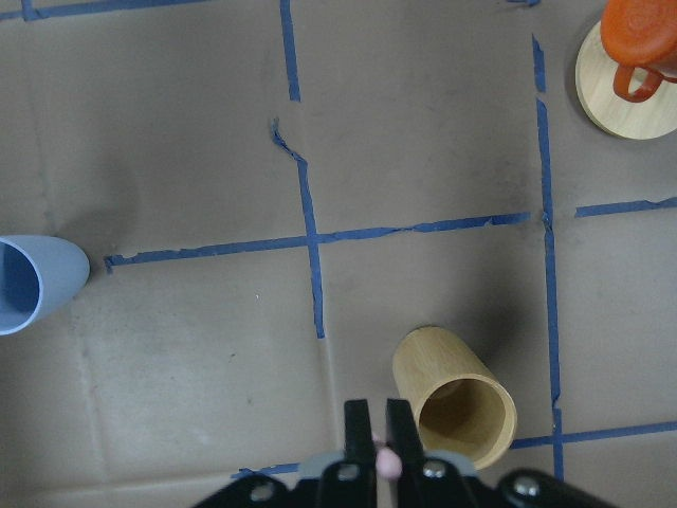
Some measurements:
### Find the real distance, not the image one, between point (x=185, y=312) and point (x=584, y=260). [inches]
Around 16.1 inches.

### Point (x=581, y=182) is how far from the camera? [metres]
Around 0.486 metres.

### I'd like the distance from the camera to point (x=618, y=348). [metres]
Around 0.510 metres.

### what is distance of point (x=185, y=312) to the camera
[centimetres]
Around 49.7 centimetres.

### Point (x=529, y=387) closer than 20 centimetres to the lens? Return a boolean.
False

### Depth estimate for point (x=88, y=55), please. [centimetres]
Around 46.2 centimetres.

